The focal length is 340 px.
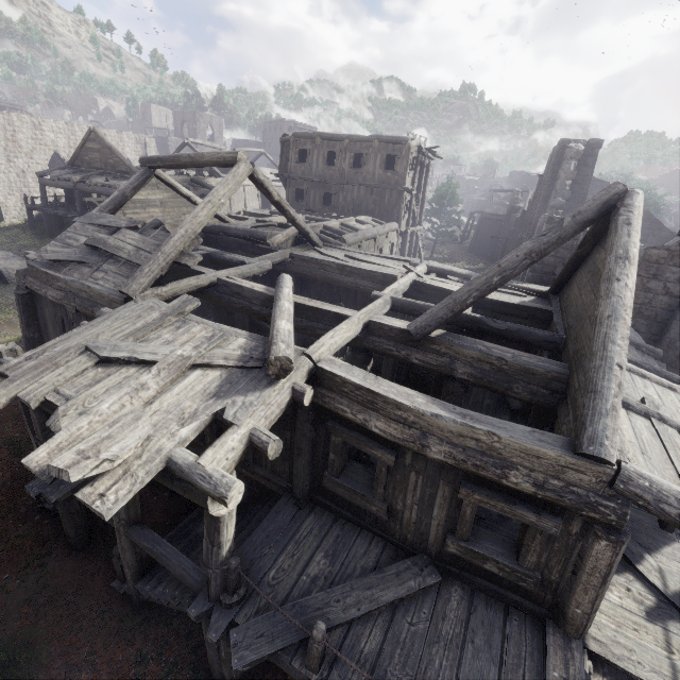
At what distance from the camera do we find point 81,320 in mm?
9000

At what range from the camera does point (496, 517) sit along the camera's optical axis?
7.10 meters

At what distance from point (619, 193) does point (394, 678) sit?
28.6 feet

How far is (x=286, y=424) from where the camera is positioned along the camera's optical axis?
6.64 metres

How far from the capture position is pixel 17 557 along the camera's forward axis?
7.84m

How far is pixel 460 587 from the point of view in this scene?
18.9 ft

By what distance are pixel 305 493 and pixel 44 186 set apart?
3529 centimetres

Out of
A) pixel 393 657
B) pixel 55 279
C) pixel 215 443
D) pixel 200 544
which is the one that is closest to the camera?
pixel 215 443

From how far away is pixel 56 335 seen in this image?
993 cm

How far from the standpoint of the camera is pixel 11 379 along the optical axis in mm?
5531

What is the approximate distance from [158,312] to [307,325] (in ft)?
10.9

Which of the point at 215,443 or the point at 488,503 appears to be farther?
the point at 488,503

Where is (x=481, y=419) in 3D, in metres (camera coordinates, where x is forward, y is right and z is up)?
(5.02, 2.09, -1.17)

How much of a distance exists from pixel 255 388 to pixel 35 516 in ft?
27.0

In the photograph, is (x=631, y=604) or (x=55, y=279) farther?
(x=55, y=279)

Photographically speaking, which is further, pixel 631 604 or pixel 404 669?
pixel 631 604

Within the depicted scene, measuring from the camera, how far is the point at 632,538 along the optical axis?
271 inches

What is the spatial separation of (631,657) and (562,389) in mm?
4039

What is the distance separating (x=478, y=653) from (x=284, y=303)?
6.66 m

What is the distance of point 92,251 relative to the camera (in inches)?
362

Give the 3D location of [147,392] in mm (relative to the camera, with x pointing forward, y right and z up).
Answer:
(5160, -2927, -798)

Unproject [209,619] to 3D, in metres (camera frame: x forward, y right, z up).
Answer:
(5.15, -1.97, -4.24)

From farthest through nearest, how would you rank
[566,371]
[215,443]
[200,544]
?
[200,544] → [566,371] → [215,443]
